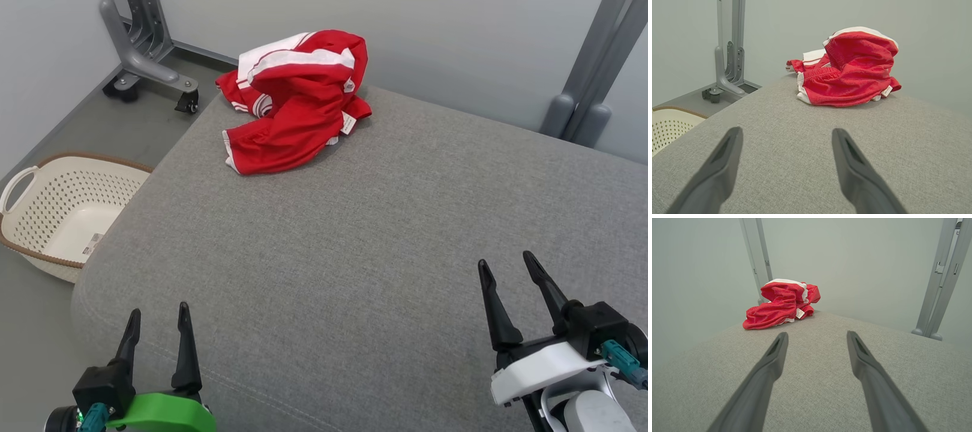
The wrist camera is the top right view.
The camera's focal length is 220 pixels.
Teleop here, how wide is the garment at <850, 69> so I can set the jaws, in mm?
180 mm

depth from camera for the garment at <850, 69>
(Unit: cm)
37.7 cm

